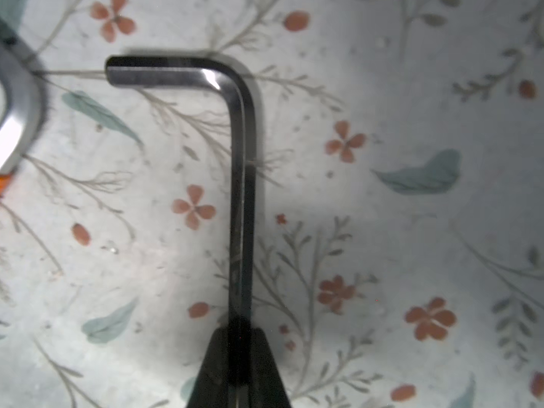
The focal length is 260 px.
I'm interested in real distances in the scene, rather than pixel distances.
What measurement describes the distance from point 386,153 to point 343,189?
18 millimetres

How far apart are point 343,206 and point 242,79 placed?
0.052 metres

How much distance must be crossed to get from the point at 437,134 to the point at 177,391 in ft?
0.421

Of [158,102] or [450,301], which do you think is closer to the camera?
[158,102]

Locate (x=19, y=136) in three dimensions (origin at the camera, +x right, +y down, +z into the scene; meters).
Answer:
(-0.079, -0.020, 0.070)

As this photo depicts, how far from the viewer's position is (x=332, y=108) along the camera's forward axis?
0.281 ft

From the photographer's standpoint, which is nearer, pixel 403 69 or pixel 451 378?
pixel 403 69

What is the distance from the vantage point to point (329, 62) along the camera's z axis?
83mm

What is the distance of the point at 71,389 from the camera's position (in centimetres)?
9.4

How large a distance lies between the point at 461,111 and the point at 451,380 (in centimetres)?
9.1

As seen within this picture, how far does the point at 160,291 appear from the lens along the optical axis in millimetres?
91

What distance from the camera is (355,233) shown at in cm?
9.4

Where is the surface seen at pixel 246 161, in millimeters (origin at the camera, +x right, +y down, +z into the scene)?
(-9, -13, 85)

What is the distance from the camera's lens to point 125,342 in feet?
0.304

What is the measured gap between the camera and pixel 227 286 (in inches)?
3.65

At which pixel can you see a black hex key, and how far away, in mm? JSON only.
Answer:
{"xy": [242, 172], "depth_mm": 85}

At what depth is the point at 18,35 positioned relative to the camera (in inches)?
2.83
